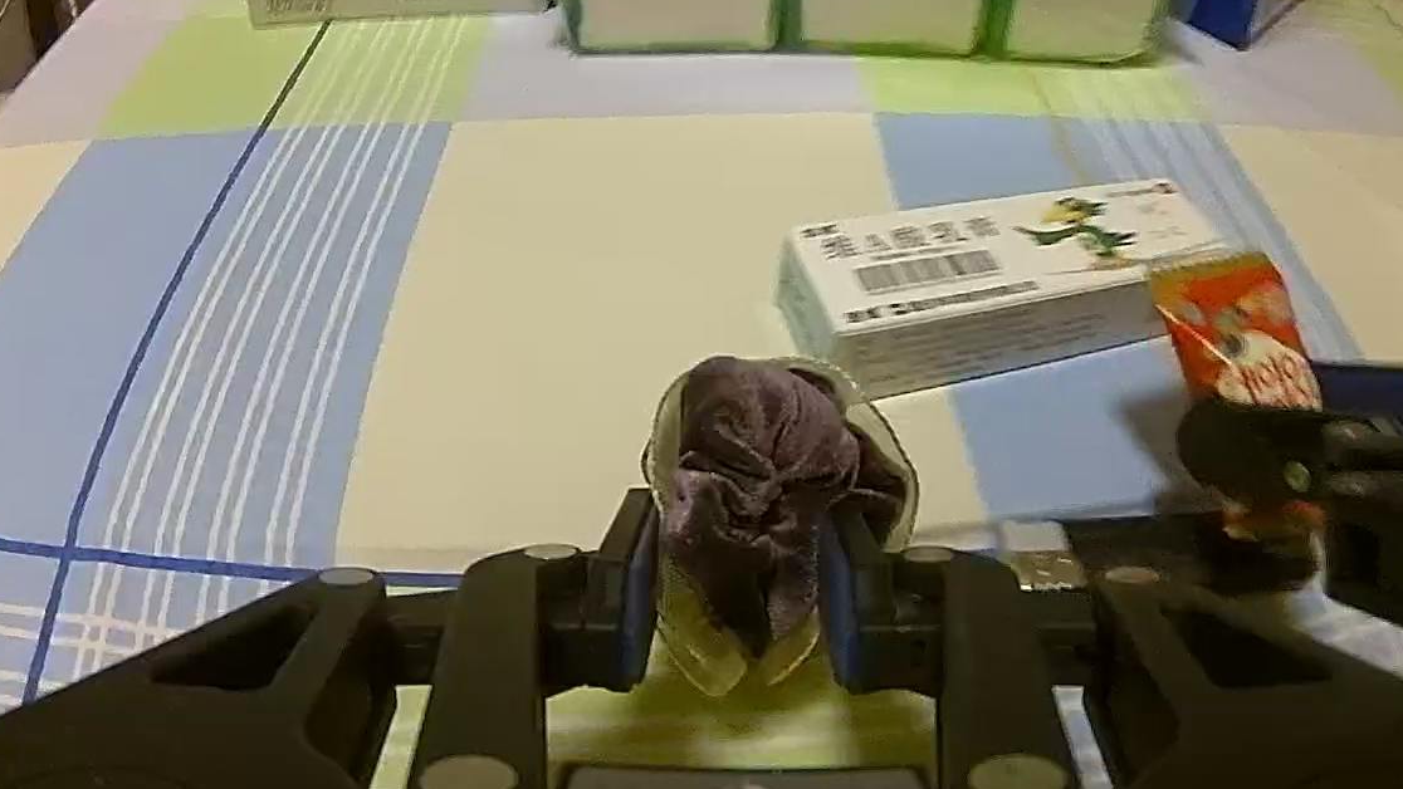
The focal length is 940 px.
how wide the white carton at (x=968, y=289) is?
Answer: The white carton at (x=968, y=289) has a width of 0.045 metres.
